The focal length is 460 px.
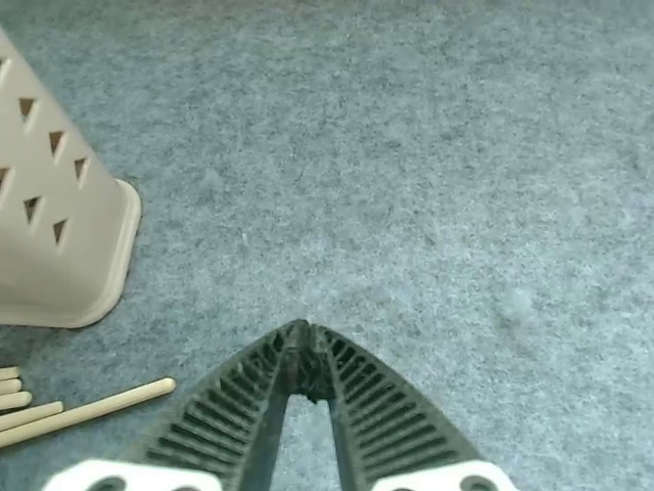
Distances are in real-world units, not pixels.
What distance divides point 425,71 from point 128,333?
0.200 metres

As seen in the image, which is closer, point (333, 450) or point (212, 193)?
point (333, 450)

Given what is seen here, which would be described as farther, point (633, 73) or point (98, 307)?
point (633, 73)

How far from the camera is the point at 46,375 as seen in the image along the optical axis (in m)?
0.186

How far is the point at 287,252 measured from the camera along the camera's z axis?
0.208 meters

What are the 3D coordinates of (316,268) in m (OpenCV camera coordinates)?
(-0.010, 0.010, 0.204)

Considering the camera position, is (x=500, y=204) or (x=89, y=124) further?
(x=89, y=124)

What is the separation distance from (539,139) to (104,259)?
0.693 feet

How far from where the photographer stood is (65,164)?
0.164 meters

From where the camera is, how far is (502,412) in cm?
17.8

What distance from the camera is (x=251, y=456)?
8.2 centimetres

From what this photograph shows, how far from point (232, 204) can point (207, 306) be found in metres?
0.051

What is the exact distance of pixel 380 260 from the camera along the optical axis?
20.6 centimetres

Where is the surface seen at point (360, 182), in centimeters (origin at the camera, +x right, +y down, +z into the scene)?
(1.0, -3.1, 22.3)

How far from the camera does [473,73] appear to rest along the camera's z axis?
0.253 m

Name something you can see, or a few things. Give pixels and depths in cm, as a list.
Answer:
- loose chopsticks [87,409]: 17.5 cm

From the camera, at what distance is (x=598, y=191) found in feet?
0.725

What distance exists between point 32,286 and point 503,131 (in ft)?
0.717
